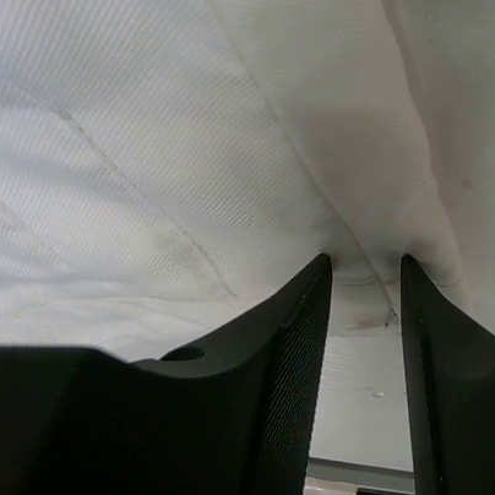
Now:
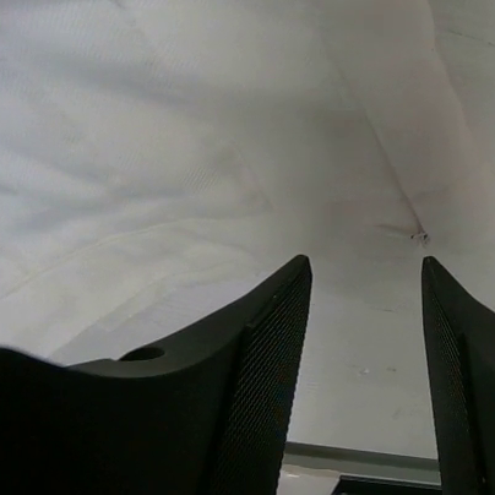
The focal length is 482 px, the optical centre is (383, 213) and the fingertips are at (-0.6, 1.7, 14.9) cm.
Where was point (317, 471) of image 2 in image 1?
[340, 483]
